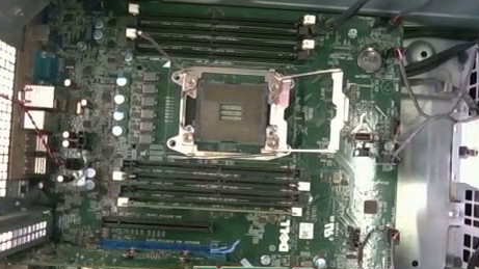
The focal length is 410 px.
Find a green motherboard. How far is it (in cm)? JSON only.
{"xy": [228, 133], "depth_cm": 34.3}
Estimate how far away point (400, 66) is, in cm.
33.1
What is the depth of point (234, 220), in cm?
34.3
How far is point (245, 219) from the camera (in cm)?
34.4
